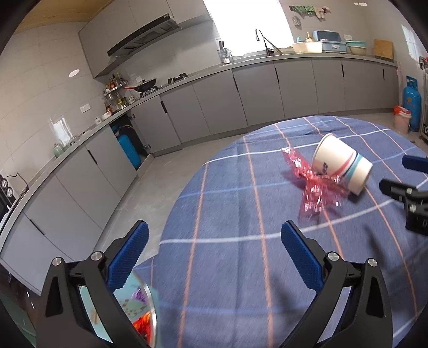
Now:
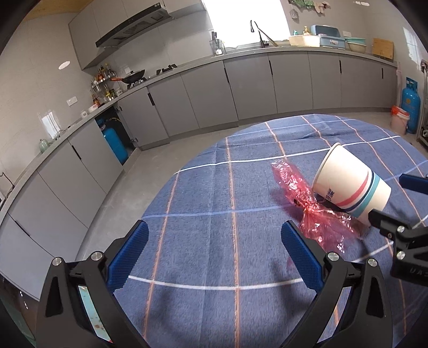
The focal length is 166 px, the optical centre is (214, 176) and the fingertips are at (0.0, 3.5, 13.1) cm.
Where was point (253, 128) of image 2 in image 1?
[264, 128]
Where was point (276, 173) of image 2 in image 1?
[285, 155]
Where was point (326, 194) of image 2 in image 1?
[322, 168]
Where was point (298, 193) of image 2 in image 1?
[302, 168]
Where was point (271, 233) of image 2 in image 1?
[284, 199]
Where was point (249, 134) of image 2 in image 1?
[262, 133]
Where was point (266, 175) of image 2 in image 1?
[277, 161]
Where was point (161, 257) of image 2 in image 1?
[200, 222]
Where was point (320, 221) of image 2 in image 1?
[319, 185]
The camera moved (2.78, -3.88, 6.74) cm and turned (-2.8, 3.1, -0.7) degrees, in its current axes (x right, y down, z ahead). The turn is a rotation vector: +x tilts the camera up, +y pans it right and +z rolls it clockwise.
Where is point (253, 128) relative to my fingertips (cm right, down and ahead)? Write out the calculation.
In image 1: (264, 128)
Lens distortion: small
Corrected for the turn = (264, 128) rotated by (2.8, -3.1, 0.7) degrees = (256, 120)
Disparity in y = 120 - 128 = -8 px, too small to triangulate
Depth ≈ 33.1 cm
Right of the camera ≈ 8.1 cm
Down from the camera ≈ -10.0 cm
From the fingertips = (right, down, depth) - fingertips = (8.1, -10.0, 33.1) - (0.0, 3.5, 13.1) = (8.1, -13.5, 20.0) cm
Would closing now pinch that exact spot? no
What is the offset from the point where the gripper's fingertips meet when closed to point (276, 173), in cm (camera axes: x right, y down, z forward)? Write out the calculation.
In image 1: (285, 155)
Lens distortion: small
Corrected for the turn = (285, 155) rotated by (2.8, -3.1, 0.7) degrees = (275, 148)
Disparity in y = 148 - 173 = -25 px
Pixels from centre = 148 - 176 = -28 px
Depth = (focal length · move down - pixels from centre · move ahead) / disparity = (166 · (-3.88) - (-28) · 6.74) / (-25) = (-644.08 - (-188.72)) / (-25) = -455.36 / (-25) = 18.2 cm
Right of the camera ≈ 7.1 cm
Down from the camera ≈ -0.3 cm
From the fingertips = (right, down, depth) - fingertips = (7.1, -0.3, 18.2) - (0.0, 3.5, 13.1) = (7.1, -3.8, 5.1) cm
Would closing now pinch that exact spot? no
